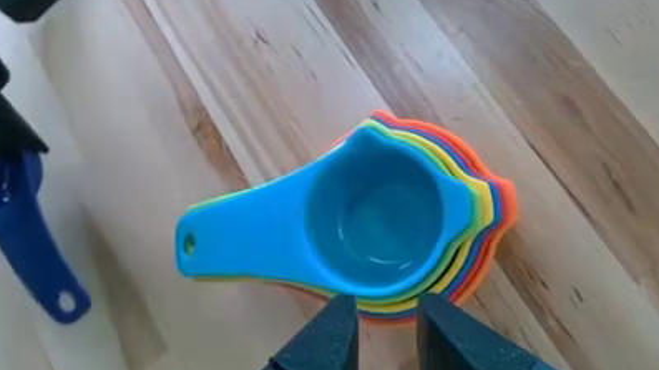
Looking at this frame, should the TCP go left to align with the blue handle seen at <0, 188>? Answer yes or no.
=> yes
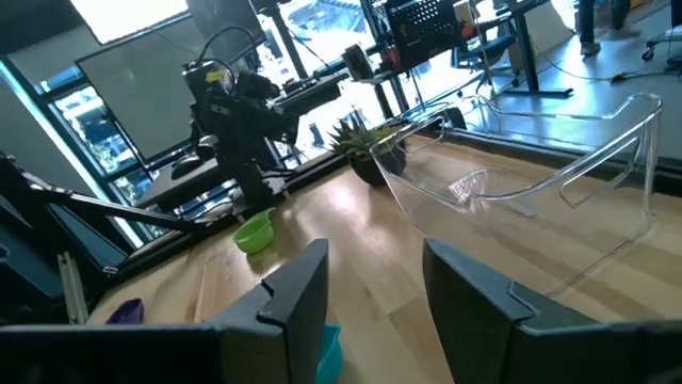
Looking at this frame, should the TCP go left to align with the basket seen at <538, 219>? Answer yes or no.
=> no
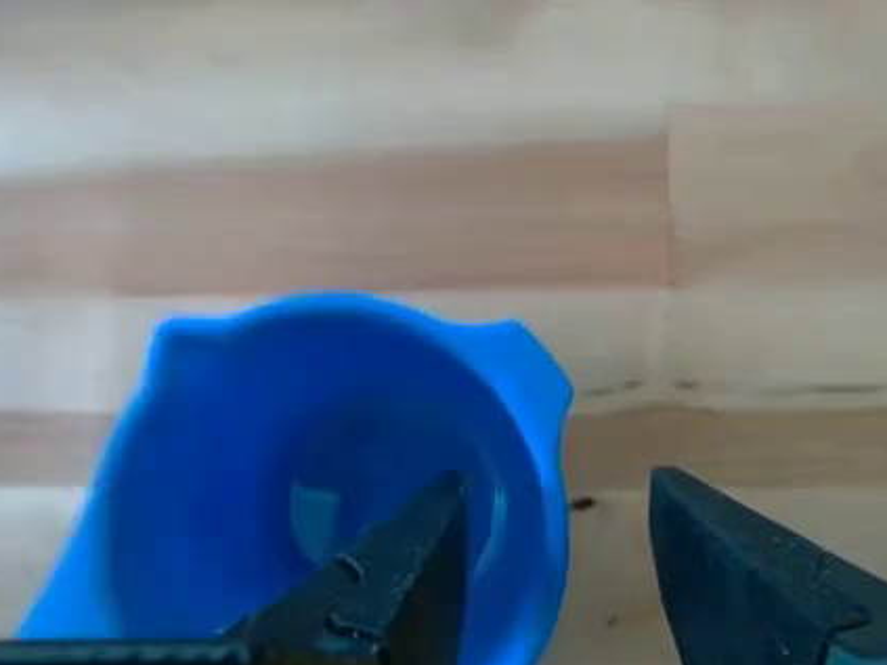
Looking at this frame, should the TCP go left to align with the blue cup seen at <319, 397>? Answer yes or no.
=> yes
